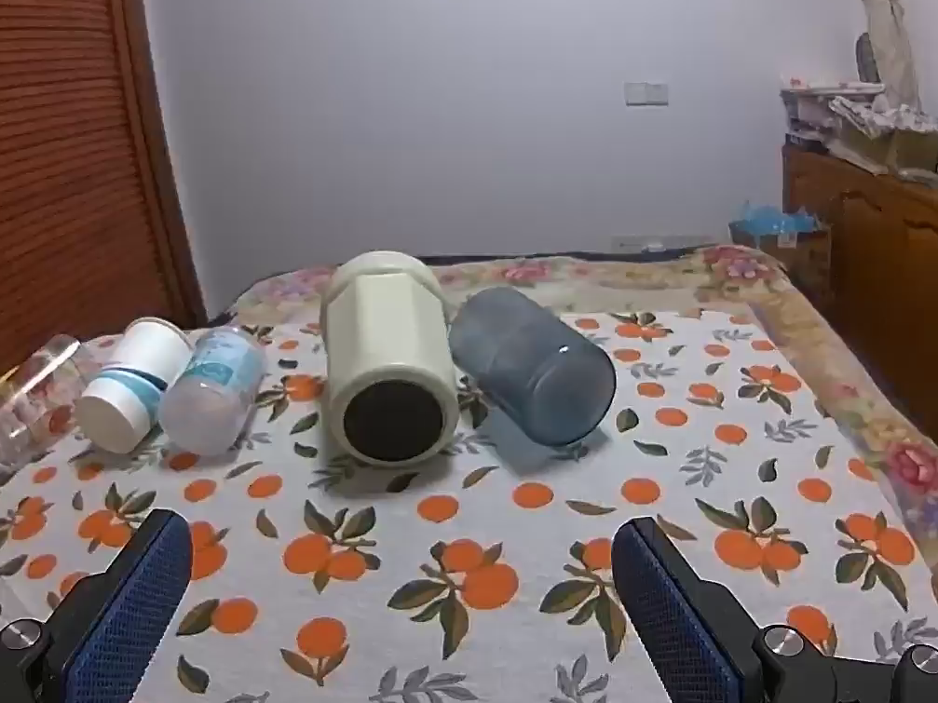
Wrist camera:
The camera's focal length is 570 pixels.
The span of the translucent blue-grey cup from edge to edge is 6.0 centimeters.
